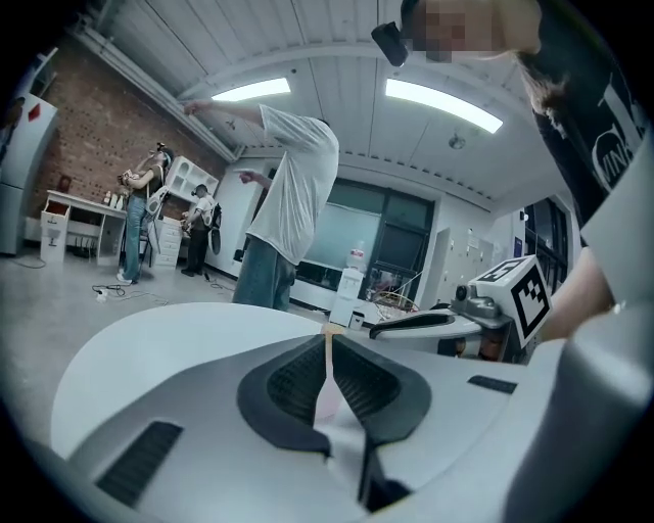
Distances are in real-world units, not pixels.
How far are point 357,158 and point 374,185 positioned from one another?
2.109 feet

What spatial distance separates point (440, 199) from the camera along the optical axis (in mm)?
2326

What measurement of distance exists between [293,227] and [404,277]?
2.578 meters

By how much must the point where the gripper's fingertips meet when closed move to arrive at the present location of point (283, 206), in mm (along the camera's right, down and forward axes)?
(-208, -300, 556)

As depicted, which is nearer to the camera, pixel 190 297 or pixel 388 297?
pixel 190 297

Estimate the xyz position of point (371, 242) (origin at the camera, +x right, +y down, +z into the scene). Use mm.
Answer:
(814, -344, 2800)

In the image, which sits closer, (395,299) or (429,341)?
(429,341)

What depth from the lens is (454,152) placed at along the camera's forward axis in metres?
1.576

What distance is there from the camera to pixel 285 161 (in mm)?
659

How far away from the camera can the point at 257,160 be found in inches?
112.44

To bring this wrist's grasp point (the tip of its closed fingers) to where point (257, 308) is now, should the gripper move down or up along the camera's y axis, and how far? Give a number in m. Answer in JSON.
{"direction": "down", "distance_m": 0.072}

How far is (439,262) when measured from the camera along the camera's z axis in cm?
198.2

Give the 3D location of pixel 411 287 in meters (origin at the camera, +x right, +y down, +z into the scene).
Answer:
(1.581, 0.504, 2.694)

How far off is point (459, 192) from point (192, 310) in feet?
11.765

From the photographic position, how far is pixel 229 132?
7.492 ft

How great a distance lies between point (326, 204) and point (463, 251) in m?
2.483

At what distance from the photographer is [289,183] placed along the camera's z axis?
0.660 metres

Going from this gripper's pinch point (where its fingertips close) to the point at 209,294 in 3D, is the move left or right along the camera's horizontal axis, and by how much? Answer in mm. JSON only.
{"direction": "left", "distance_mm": 1548}

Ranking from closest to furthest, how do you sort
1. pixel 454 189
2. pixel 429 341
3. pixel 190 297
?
pixel 429 341, pixel 190 297, pixel 454 189

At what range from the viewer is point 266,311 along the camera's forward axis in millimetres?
381

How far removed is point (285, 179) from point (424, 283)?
263.9cm

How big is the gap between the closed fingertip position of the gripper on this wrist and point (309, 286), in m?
2.548

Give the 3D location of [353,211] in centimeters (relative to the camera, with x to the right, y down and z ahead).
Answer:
(48.7, -94.6, 287.0)

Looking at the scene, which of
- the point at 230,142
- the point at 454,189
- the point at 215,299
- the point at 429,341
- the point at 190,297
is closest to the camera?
the point at 429,341

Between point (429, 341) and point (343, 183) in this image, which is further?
point (343, 183)

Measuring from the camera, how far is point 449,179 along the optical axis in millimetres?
2150

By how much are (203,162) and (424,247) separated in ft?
15.318
